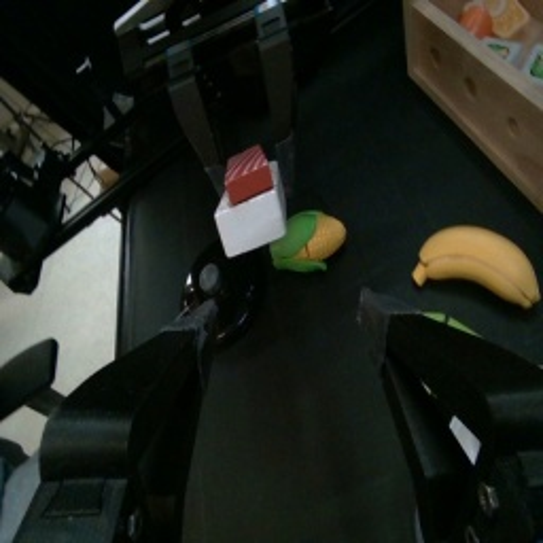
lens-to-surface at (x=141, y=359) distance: 95mm.
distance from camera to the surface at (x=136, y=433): 74mm.
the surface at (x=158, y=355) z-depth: 97mm.
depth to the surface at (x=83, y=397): 78mm.
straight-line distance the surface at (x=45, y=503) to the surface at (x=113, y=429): 17mm.
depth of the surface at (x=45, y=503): 68mm.
